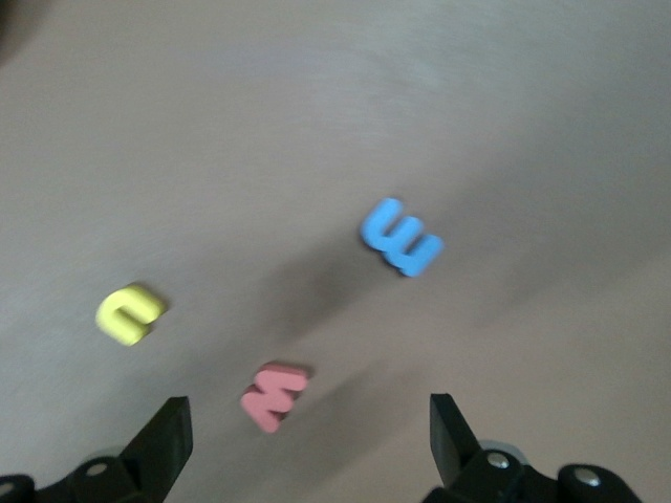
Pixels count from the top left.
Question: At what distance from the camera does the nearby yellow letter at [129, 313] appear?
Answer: The depth is 199 millimeters.

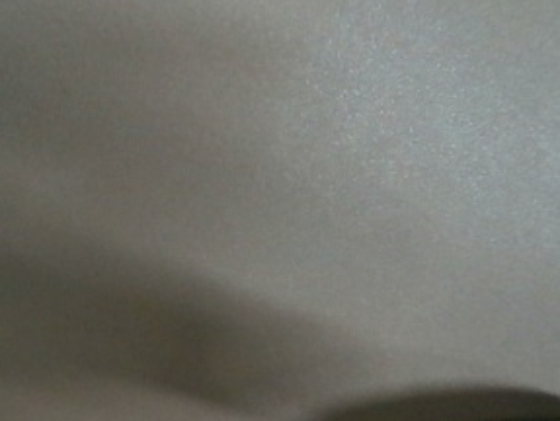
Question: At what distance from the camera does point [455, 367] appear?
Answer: The depth is 222 millimeters.

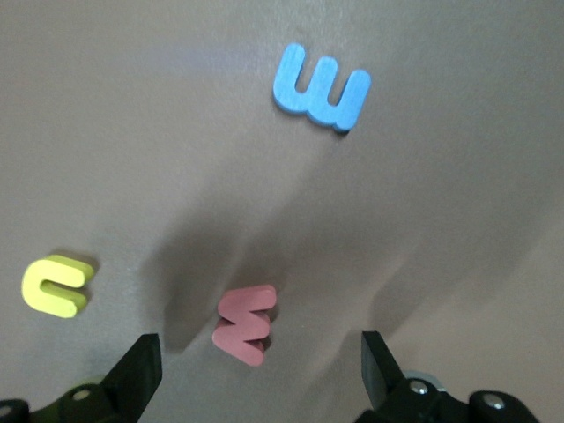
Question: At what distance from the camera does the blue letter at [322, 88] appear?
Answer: The depth is 135 millimeters.

